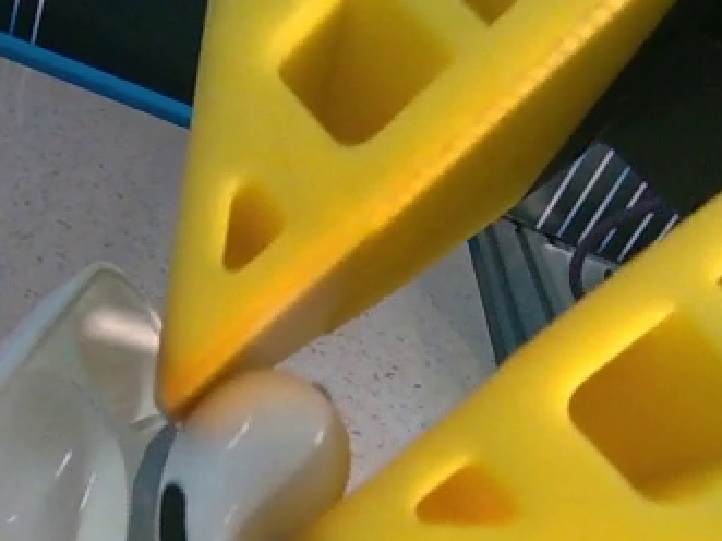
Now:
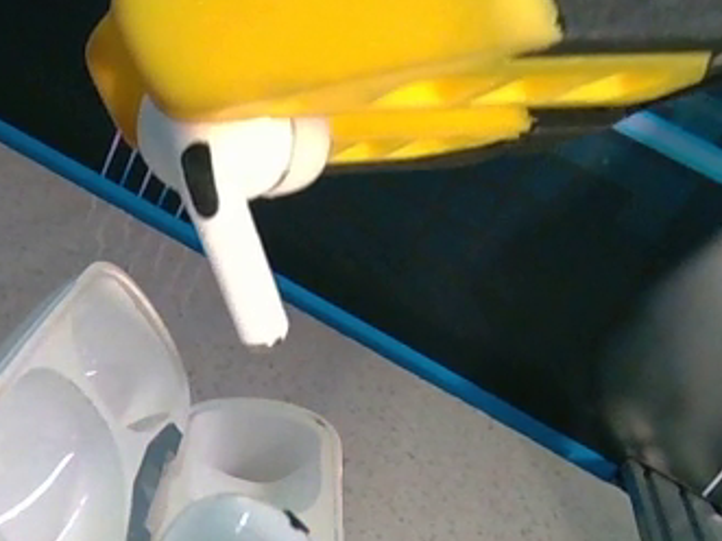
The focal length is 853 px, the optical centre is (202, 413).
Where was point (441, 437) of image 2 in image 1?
hidden
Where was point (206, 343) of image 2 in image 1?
[29, 153]
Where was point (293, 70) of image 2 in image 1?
moved
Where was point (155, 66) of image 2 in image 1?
moved
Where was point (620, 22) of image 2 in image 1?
moved
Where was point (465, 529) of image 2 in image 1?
hidden
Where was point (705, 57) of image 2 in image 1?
moved
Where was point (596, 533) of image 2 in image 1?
[433, 277]
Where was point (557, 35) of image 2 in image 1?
moved
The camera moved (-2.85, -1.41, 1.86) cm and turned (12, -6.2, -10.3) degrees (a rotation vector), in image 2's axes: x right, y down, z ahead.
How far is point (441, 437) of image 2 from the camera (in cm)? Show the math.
In image 1: hidden, so can't triangulate
Depth ≈ 53.3 cm
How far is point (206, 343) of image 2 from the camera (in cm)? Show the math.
In image 1: (29, 153)
Lens distortion: small
Corrected for the turn = (29, 153) rotated by (-12, 6.2, 10.3) degrees = (159, 324)
Disparity in x = 159 − 206 = -47 px
Pixels from centre = 159 − 202 = -43 px
Depth = (focal length × move right − pixels from centre × move ahead) ÷ disparity = (853 × (-2.85) − (-43) × 1.86) ÷ (-47) = (-2431.05 − (-79.98)) ÷ (-47) = -2351.07 ÷ (-47) = 50.0 cm
